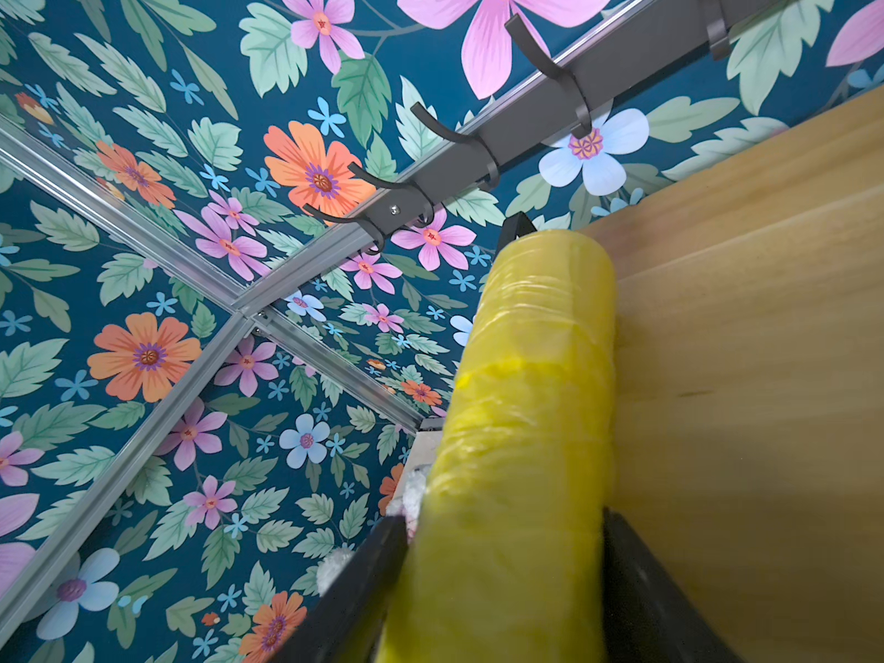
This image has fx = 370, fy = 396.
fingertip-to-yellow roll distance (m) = 0.03
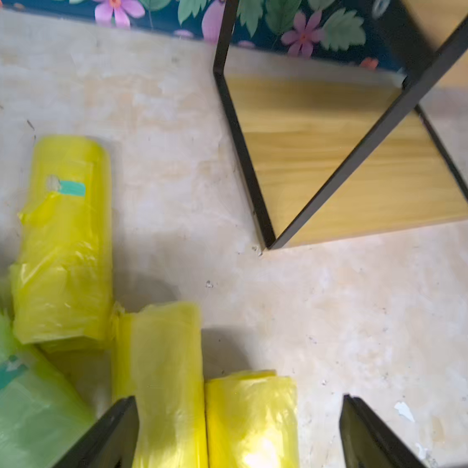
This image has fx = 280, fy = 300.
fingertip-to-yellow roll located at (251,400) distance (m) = 0.07
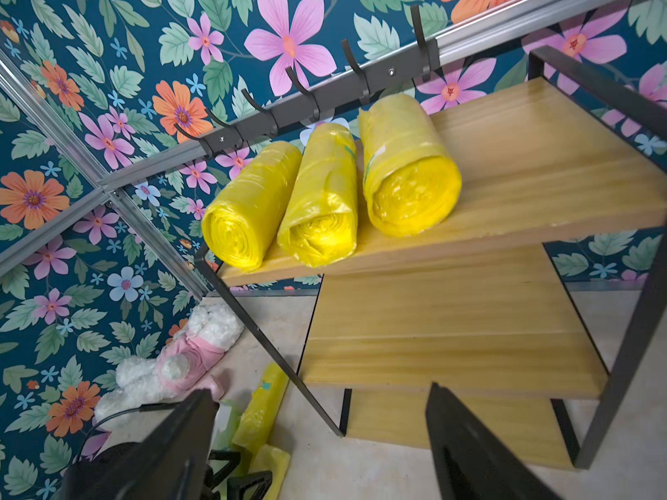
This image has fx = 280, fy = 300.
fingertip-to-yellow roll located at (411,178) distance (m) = 0.12
